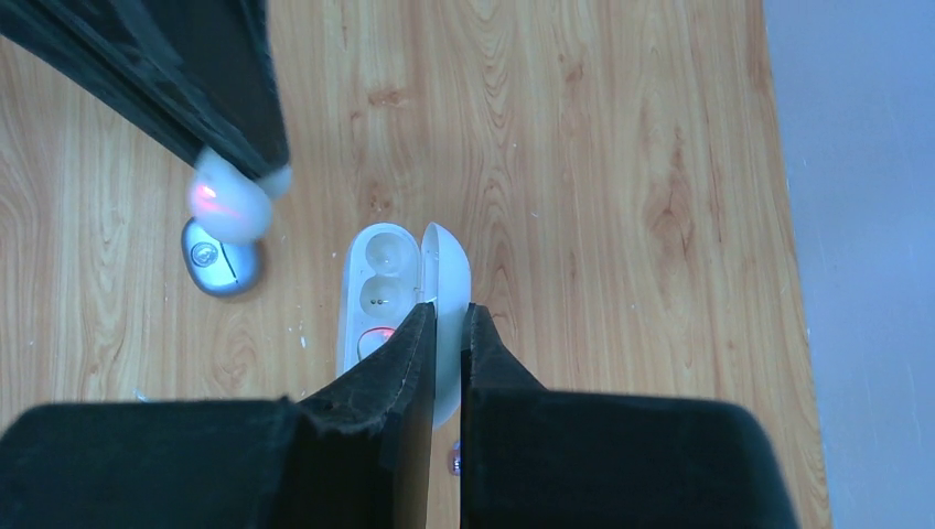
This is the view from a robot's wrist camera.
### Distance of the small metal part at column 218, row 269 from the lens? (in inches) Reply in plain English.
Estimated at 12.8 inches.

